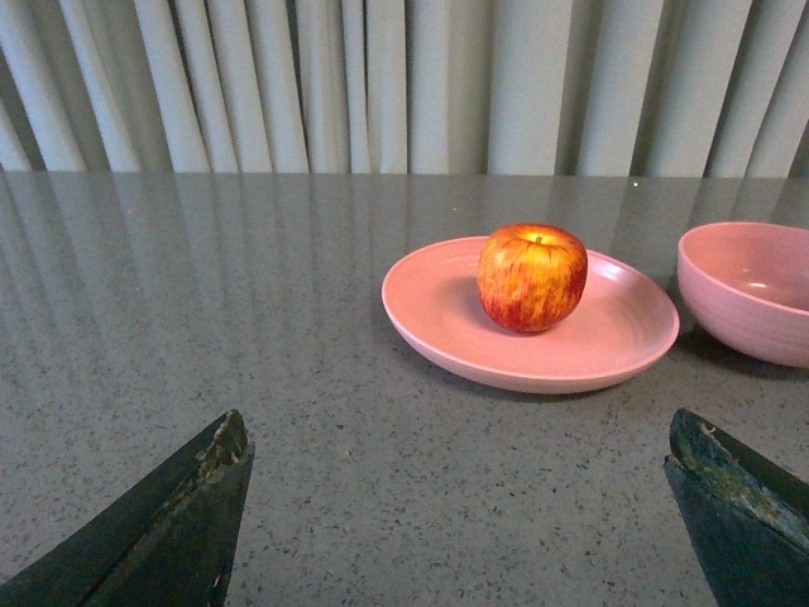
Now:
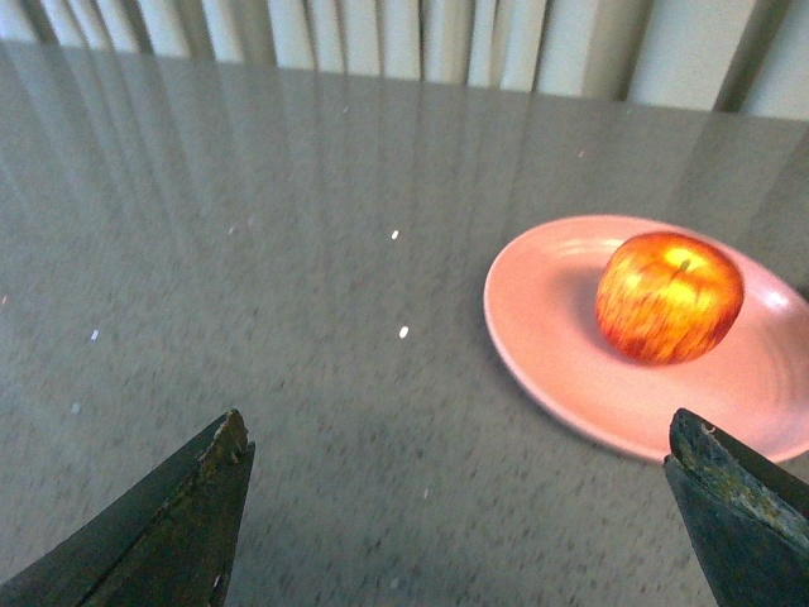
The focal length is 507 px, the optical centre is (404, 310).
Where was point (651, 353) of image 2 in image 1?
[528, 313]
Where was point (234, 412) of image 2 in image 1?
on the gripper
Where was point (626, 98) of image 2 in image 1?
[486, 172]
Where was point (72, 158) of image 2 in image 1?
out of view
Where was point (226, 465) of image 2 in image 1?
on the gripper
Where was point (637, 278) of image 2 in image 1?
[502, 253]
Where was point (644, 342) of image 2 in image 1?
[519, 304]
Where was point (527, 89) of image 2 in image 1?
[403, 172]
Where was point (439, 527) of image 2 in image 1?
[365, 477]
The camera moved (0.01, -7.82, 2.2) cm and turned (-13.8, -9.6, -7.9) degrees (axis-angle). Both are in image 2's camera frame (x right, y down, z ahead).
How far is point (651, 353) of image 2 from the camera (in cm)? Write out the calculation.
Same point in image 1: (528, 313)
Lens distortion: small
Without the rotation = (528, 313) rotated by (13.8, 9.6, 7.9) degrees = (634, 210)
Parallax in y = 210 - 353 = -143 px
Pixels from centre = 210 - 310 = -100 px
Depth = (focal length · move down - pixels from centre · move ahead) / parallax = (507 · (-7.82) - (-100) · 2.2) / (-143) = (-3964.74 - (-220)) / (-143) = -3744.74 / (-143) = 26.2 cm
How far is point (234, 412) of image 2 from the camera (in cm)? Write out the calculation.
Same point in image 1: it moves with the camera, so can't triangulate
Depth by eye ≈ 9.6 cm
